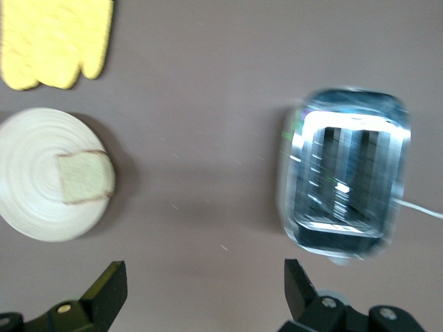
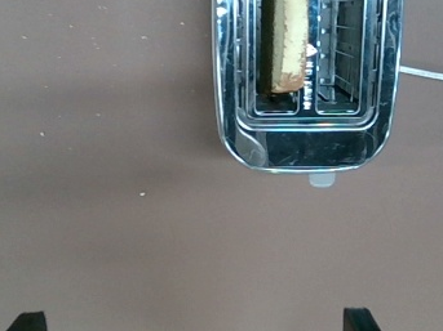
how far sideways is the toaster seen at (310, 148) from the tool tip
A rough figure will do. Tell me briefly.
Probably 3 in right.
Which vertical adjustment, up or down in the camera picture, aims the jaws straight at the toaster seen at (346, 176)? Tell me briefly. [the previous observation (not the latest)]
In the picture, up.
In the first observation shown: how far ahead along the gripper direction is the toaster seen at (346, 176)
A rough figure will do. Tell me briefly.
Around 9 in forward.
